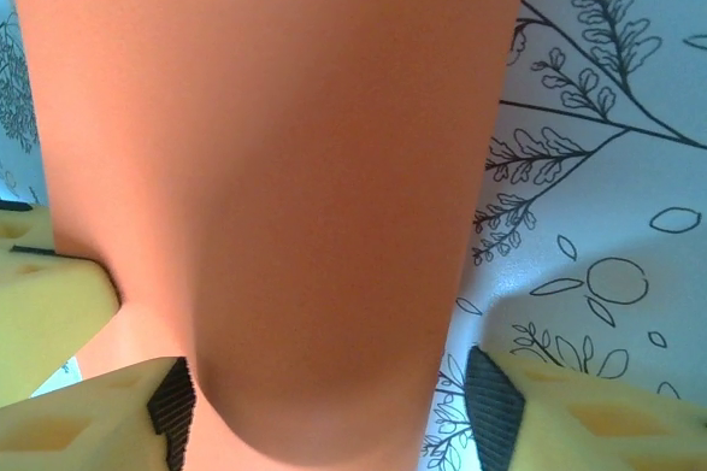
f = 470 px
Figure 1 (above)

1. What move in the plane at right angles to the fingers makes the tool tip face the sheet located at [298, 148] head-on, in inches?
left 0.2 inches / up 1.7 inches
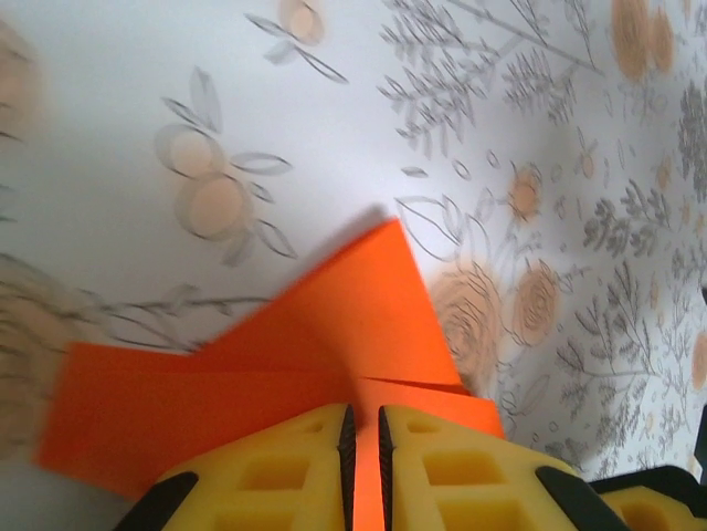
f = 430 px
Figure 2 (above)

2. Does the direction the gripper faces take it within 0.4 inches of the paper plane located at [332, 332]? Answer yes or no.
no
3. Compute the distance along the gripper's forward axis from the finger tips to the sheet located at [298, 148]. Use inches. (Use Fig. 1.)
about 0.4 inches
